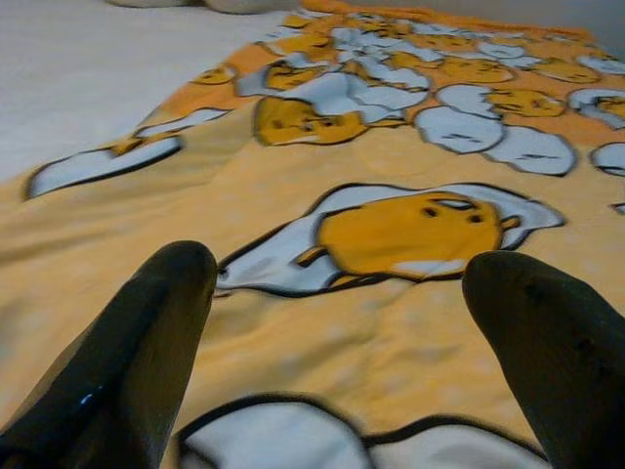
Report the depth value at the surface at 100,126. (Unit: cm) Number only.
46.9
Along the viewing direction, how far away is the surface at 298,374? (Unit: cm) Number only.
21.4
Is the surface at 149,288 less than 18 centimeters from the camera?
yes
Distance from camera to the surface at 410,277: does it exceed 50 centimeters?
no
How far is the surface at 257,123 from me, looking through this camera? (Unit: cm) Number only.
43.4
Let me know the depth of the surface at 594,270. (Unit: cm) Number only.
28.0
